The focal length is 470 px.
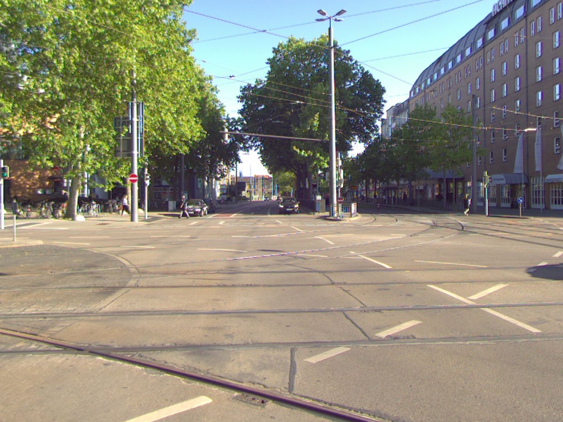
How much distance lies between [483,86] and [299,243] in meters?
65.0

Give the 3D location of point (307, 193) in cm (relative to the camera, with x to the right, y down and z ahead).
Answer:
(260, -170, 4658)

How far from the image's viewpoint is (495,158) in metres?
64.2

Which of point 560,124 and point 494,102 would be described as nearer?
point 560,124

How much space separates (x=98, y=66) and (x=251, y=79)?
24715 mm

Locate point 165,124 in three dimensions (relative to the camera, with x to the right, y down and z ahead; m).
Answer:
(-11.00, -7.82, 43.75)

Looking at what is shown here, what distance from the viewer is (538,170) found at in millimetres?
54102

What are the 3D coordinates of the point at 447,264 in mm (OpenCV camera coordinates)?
(3030, 943, 8650)

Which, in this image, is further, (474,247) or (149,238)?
(149,238)

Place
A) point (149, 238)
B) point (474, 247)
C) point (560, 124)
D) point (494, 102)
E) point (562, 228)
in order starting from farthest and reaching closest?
point (494, 102)
point (560, 124)
point (562, 228)
point (149, 238)
point (474, 247)

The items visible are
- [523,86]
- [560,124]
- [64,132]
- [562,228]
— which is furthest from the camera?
[523,86]

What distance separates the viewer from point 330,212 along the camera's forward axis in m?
24.0

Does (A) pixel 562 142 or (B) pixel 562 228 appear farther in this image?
(A) pixel 562 142

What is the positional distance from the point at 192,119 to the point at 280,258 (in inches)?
1363

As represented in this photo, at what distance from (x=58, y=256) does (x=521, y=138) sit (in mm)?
59441

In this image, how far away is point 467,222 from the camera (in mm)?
18174

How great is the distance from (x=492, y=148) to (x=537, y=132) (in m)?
19.6

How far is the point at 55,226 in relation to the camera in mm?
15090

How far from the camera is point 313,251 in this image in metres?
10.1

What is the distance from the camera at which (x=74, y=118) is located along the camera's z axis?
3152 centimetres

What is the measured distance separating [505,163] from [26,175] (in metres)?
65.1

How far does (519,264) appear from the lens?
890cm

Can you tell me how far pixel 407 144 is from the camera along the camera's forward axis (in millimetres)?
56161
